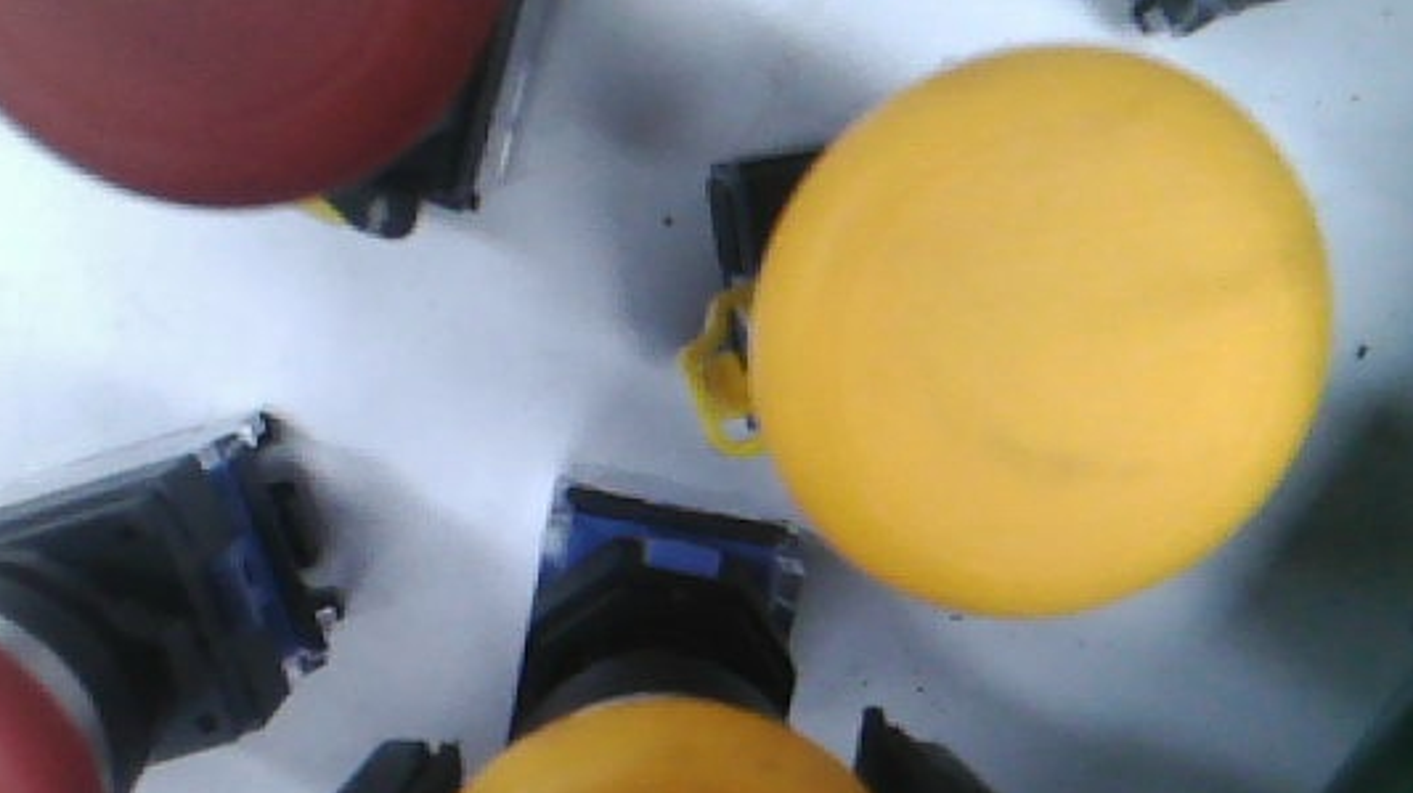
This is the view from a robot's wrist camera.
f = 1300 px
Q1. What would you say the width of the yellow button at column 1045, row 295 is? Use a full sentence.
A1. For the yellow button at column 1045, row 295, the width is 0.038 m.

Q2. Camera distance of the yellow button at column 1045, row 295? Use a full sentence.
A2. Relative to the camera, the yellow button at column 1045, row 295 sits at a depth of 0.084 m.

